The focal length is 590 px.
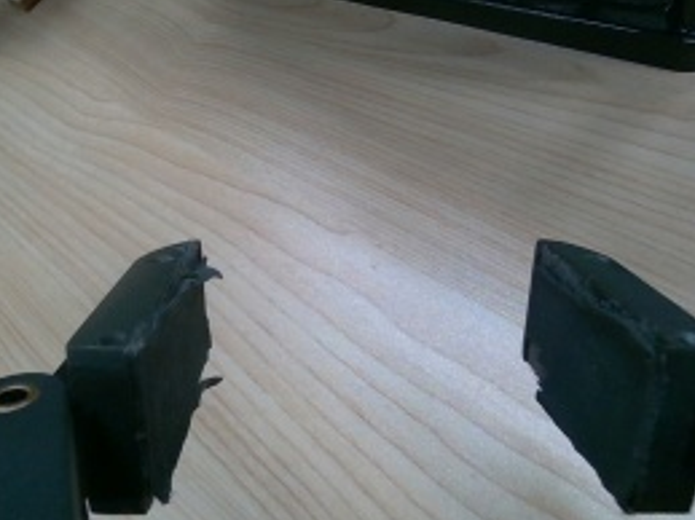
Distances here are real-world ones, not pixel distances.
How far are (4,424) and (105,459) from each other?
1.3 cm

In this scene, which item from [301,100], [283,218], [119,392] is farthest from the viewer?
[301,100]

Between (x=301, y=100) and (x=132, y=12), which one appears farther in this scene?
(x=132, y=12)

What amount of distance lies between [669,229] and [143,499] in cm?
15.9

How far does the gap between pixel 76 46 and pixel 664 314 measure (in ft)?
1.097

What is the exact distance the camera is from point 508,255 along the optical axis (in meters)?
0.182

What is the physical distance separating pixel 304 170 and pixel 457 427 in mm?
111

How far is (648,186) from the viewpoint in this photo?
180 millimetres

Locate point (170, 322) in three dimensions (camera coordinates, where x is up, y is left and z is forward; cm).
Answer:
(-0.8, 2.4, 7.7)

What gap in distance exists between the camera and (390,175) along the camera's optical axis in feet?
0.689

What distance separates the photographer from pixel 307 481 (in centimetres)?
16.7

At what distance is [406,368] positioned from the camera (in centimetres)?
17.4

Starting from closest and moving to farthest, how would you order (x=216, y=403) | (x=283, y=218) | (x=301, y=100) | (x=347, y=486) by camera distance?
(x=347, y=486), (x=216, y=403), (x=283, y=218), (x=301, y=100)

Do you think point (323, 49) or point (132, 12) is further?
point (132, 12)

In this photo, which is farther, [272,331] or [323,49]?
[323,49]

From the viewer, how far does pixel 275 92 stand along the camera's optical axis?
0.249 m

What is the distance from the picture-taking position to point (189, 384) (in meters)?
0.086

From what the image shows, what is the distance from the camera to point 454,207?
196 mm

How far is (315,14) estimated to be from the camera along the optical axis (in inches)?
10.52

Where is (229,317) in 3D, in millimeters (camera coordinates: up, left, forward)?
(-20, 41, 201)

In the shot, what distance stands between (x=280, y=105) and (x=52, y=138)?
0.408 feet

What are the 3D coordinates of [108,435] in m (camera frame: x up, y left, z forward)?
(-0.021, 0.029, 0.069)

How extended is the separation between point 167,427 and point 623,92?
185mm
